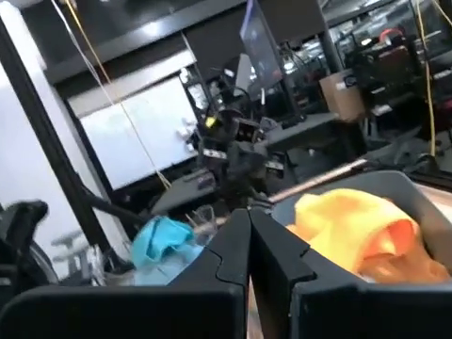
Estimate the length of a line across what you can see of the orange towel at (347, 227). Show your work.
Real size ~ 14.5 cm
Endpoints: (295, 210), (429, 256)
Size in the image = sqrt((429 - 295)**2 + (256 - 210)**2) = 142 px
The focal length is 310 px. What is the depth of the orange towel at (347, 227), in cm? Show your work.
Distance = focal length * real size / size in the image = 310 * 14.5 / 142 = 31.7 cm
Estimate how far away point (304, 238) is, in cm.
33.3
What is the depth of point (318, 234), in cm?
32.3
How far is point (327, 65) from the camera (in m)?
3.689
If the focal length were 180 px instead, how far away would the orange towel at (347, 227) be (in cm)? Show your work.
Distance = focal length * real size / size in the image = 180 * 14.5 / 142 = 18.4 cm
